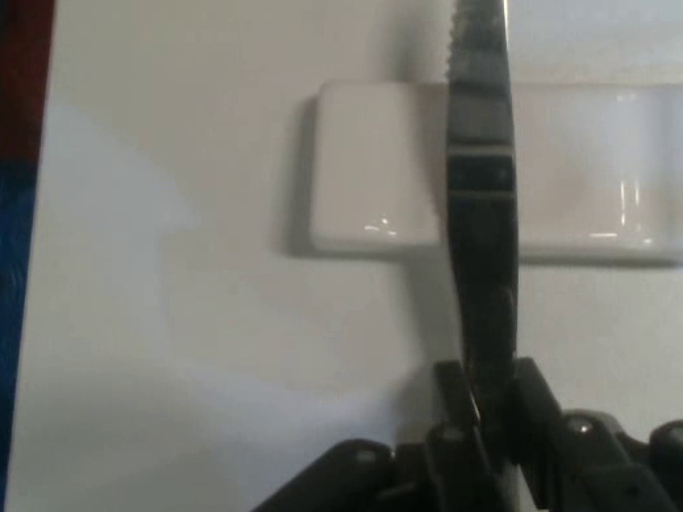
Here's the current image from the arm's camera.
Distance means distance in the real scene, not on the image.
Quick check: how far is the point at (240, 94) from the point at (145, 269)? about 0.06 m
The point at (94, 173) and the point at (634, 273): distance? about 0.15 m
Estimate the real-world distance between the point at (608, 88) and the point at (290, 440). about 0.13 m
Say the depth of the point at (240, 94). about 0.23 m
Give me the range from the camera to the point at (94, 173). about 0.23 m
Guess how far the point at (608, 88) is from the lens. about 0.21 m
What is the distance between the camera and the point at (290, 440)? about 0.22 m
